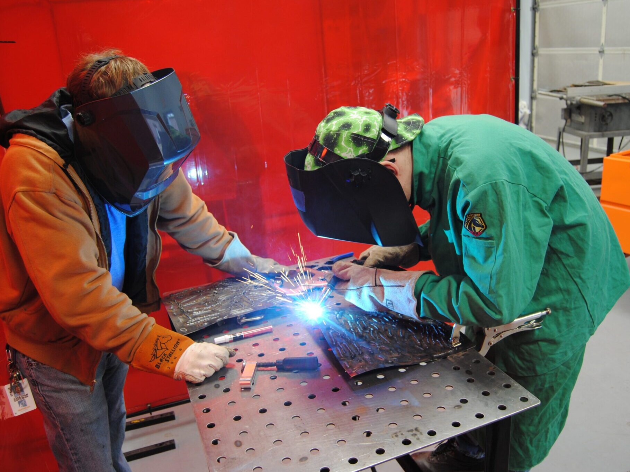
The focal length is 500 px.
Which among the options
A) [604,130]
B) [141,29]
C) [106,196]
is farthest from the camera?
[604,130]

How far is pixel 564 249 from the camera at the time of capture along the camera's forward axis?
144cm

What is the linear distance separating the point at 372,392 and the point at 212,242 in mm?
1035

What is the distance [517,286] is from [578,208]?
1.09ft

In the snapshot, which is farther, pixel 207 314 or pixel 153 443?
pixel 153 443

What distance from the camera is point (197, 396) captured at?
57.1 inches

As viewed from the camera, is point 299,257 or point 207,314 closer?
point 207,314

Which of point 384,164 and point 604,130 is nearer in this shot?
point 384,164

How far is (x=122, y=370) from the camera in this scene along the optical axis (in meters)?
2.04

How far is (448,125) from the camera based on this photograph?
1.50m

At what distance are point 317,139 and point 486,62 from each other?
2010 millimetres

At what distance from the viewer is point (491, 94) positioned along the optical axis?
10.1ft

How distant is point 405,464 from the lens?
2.01 meters

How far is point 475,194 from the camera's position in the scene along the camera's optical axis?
1.28 metres

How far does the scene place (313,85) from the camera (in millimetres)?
2675

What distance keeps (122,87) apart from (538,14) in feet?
27.1

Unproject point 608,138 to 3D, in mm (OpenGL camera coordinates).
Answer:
(3247, 1083, -5449)

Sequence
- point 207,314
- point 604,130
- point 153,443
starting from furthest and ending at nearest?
point 604,130, point 153,443, point 207,314

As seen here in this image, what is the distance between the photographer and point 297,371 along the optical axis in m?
1.52

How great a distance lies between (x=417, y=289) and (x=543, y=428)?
2.15 feet

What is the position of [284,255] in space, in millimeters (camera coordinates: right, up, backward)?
(-177, -114, -2941)

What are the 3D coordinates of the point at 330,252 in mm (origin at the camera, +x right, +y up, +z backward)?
(93, -103, -3044)

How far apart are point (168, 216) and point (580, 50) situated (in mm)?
7528
